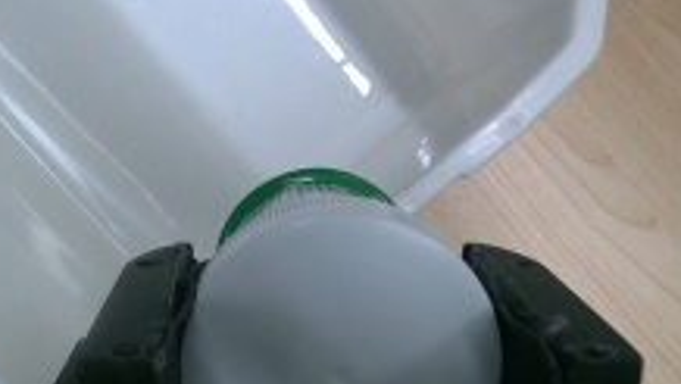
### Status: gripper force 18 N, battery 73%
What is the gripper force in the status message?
18 N

### Which one is more in the foreground, the spot at (x=70, y=29) or the spot at (x=516, y=273)?
the spot at (x=516, y=273)

### Say the depth of the small bottle at (x=338, y=363). Answer in mm.
around 82 mm

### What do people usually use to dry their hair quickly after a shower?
A hair dryer

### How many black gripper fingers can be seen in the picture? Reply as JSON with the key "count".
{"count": 2}

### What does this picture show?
A gripper is holding something with a round, pale grey top and a green rim beside a shiny white tray.

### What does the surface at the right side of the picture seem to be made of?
It seems to be made of light wood or a wood-look material.

